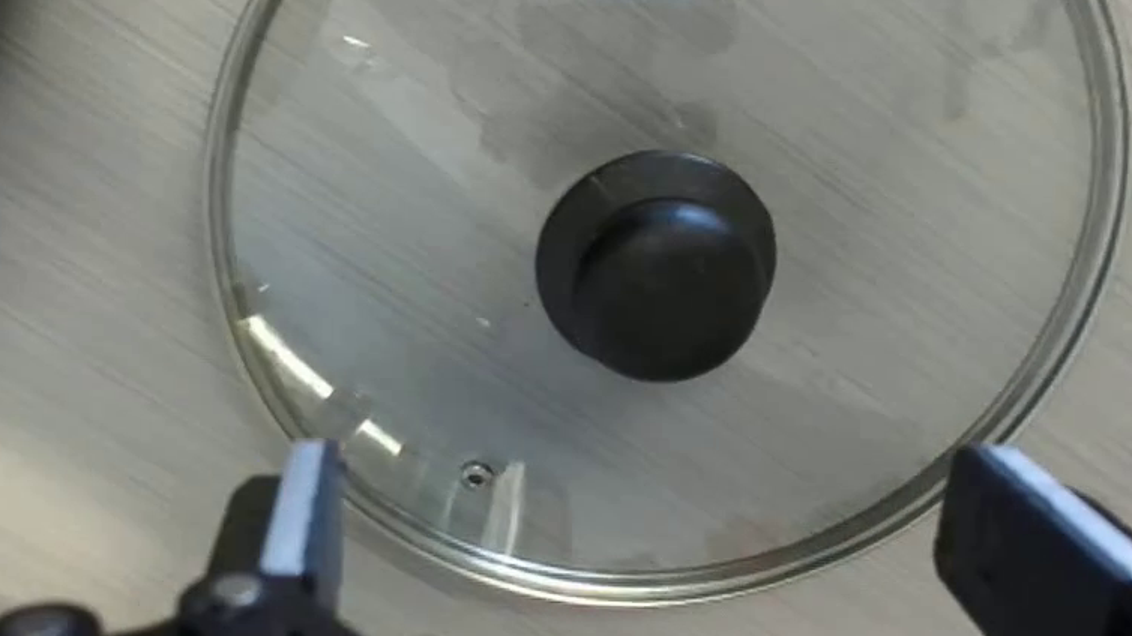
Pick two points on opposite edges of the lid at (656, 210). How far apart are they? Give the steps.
True span ≈ 25.2 cm
Edges: (206, 210), (1122, 210)
Apparent span = 1122 - 206 = 916 px
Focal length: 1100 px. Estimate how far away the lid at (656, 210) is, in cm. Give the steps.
Distance from the camera = focal length × true span / apparent span = 1100 × 25.2 / 916 = 30.3 cm
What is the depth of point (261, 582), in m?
0.118
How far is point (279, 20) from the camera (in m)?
0.295
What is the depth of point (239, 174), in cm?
31.4
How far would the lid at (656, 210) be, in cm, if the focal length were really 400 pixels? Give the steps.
Distance from the camera = focal length × true span / apparent span = 400 × 25.2 / 916 = 11.0 cm
